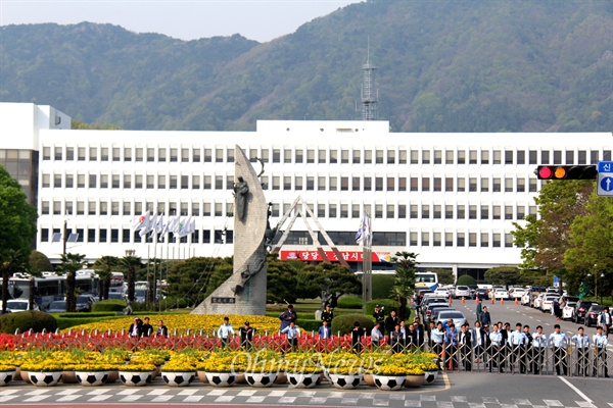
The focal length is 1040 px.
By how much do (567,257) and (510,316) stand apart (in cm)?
779

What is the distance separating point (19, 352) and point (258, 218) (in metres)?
18.2

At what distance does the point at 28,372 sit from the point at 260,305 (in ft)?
66.7

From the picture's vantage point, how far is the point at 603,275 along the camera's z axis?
76312 mm

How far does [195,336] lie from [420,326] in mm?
7385

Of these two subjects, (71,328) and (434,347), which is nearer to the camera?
(434,347)

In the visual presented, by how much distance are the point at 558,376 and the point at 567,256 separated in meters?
41.9

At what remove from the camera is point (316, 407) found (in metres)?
23.9

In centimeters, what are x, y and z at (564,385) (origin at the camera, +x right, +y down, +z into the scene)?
(736, 517, 2959)

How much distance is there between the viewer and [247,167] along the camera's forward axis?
4788cm

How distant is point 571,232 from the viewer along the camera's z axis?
75500mm

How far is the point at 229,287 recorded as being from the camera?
46.9 meters

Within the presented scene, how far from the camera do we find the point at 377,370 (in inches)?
1081

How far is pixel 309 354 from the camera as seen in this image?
29.4 meters

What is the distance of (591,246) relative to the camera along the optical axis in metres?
69.7

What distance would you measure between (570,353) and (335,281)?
3875 centimetres

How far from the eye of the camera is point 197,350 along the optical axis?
102 feet

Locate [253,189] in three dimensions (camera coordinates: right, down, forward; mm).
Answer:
(-2423, -682, 47781)

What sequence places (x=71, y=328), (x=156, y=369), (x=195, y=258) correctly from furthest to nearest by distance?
(x=195, y=258), (x=71, y=328), (x=156, y=369)

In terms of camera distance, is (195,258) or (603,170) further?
(195,258)

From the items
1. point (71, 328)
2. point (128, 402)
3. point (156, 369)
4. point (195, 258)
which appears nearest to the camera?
point (128, 402)

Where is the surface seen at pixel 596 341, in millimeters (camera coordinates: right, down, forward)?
(9264, 4395, 33188)
